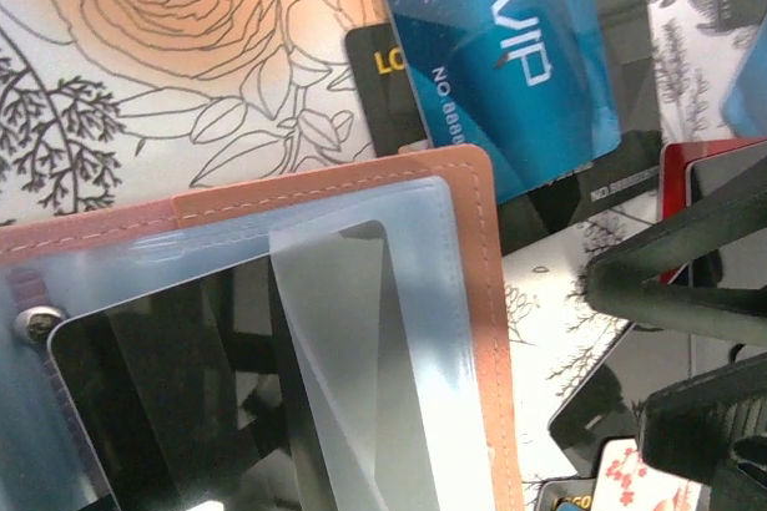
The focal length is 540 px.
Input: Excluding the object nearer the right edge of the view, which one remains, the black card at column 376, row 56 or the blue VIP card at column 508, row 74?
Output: the black card
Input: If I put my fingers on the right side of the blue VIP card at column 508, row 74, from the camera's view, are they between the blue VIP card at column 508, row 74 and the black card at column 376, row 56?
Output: no
